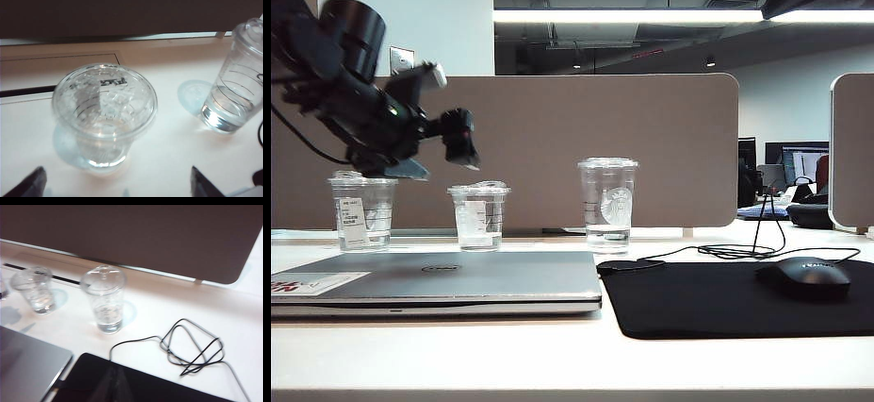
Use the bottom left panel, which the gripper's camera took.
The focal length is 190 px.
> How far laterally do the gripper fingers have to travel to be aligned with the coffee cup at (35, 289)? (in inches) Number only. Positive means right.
-9.2
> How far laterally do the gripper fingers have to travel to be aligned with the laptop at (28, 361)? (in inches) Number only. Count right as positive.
-8.4
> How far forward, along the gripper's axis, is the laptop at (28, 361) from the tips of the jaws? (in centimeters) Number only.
20.4
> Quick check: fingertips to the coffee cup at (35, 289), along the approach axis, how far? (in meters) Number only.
0.332
